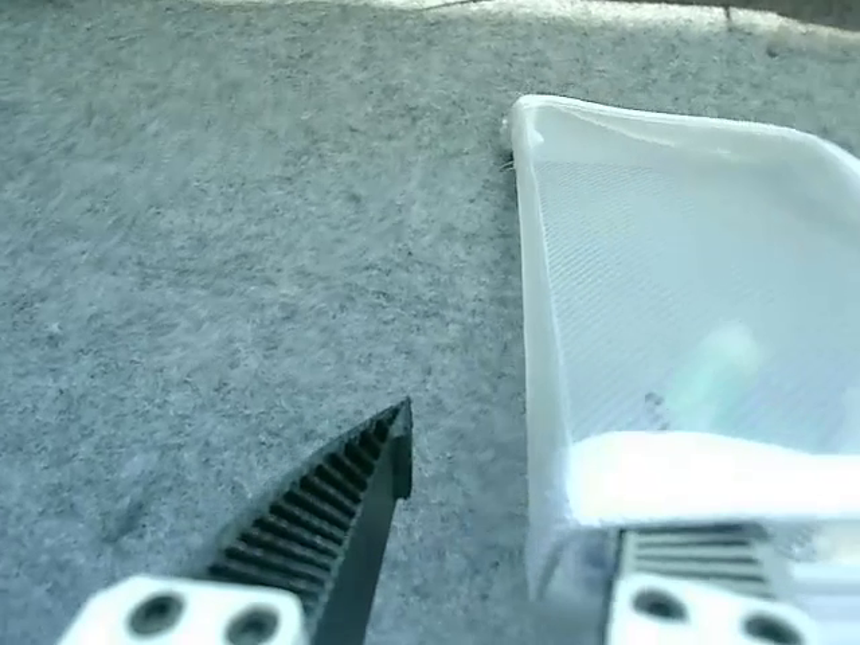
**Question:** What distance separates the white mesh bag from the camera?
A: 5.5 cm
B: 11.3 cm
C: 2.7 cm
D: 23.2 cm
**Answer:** D

